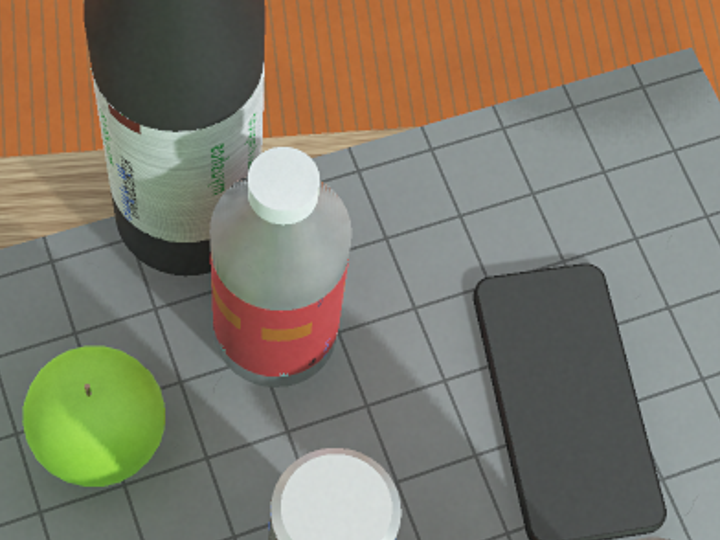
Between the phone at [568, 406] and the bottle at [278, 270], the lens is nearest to the bottle.
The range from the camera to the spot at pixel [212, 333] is 32.1 in.
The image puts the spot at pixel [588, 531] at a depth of 30.6 in.
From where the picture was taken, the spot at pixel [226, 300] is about 28.8 in away.
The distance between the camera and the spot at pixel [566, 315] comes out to 32.5 in.
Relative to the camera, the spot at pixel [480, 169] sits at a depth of 34.1 in.
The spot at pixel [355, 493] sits 25.4 in from the camera.
